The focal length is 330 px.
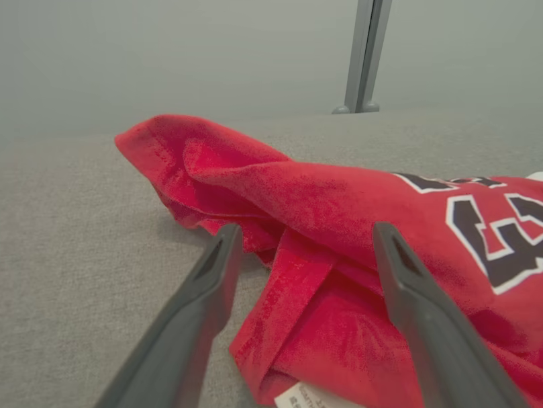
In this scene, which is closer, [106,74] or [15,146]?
[15,146]

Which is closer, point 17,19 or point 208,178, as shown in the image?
point 208,178

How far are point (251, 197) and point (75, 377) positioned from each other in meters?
0.112

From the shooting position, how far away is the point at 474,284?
0.369 ft

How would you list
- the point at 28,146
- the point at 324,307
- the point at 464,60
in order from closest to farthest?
1. the point at 324,307
2. the point at 28,146
3. the point at 464,60

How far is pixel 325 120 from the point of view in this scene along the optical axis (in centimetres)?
35.7

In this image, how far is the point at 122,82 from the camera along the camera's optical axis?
0.571m

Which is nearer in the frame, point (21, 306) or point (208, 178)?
point (208, 178)

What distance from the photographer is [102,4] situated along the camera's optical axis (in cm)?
50.1

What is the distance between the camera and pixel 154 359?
0.065 meters

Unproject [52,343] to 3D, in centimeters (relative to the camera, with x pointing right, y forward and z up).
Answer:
(-10.4, 16.6, -6.6)

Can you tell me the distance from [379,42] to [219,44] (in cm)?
29.6

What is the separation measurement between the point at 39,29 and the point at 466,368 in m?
0.647

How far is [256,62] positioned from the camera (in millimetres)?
586

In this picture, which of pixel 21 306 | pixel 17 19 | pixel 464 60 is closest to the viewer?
pixel 21 306

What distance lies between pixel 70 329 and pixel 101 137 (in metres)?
0.216

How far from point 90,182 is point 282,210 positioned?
0.191m

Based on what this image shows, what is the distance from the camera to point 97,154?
1.000ft

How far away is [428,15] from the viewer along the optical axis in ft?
1.912

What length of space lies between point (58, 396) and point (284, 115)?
58.2 centimetres

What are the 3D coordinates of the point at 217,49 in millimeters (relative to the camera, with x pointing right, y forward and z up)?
(-87, 563, 256)

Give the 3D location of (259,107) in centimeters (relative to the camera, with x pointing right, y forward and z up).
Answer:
(-2.1, 63.9, 18.2)

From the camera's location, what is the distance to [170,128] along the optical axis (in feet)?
0.553
